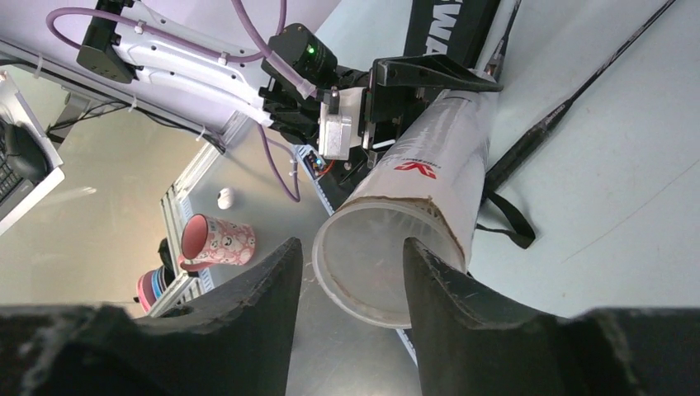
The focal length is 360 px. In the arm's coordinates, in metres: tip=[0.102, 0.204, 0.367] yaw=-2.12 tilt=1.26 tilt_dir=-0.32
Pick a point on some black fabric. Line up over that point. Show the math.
Black fabric: pixel (521, 235)
Spot straight below the gripper: (378, 247)
Error right in the picture ~ -0.001 m
Error up in the picture ~ 0.058 m
Picture right, in the arm's axes = (cos(yaw), sin(yaw)) = (cos(-2.12), sin(-2.12)) = (-0.522, -0.853)
Picture up, in the arm's axes = (-sin(yaw), cos(yaw)) = (0.853, -0.522)
Move = error right * picture right + error up * picture up = -0.001 * (-0.522, -0.853) + 0.058 * (0.853, -0.522) = (0.050, -0.029) m
Goal = tip + move = (0.102, 0.204) + (0.050, -0.029) = (0.152, 0.175) m
Distance to move = sqrt(0.050**2 + (-0.029)**2) = 0.058 m
Lined up already (within 0.02 m)? 0.058 >= 0.02, so no
